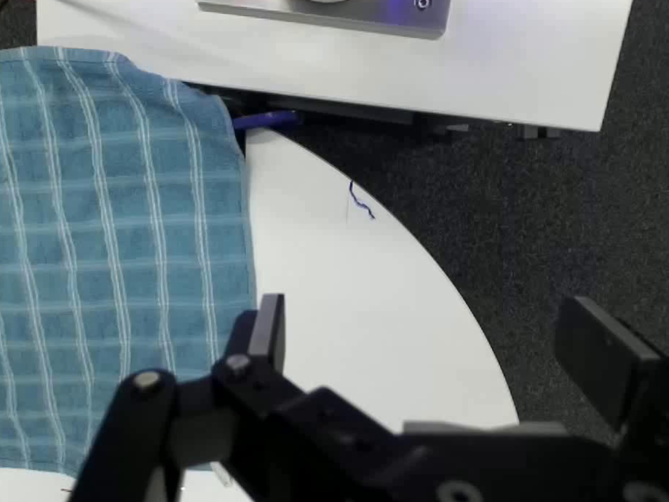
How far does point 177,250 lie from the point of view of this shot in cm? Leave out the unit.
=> 59.5
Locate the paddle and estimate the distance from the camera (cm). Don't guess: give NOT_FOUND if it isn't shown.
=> NOT_FOUND
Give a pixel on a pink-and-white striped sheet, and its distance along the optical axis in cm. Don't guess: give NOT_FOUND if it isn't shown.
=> NOT_FOUND
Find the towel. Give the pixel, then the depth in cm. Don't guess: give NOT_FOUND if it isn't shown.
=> 81,245, 60.2 centimeters
